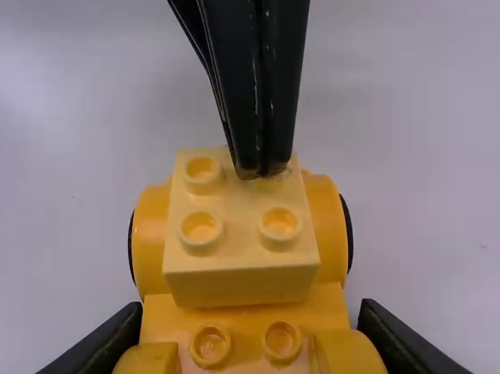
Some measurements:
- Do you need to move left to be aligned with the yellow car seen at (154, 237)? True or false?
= True.
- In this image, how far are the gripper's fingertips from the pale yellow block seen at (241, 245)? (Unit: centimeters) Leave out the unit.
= 3.6
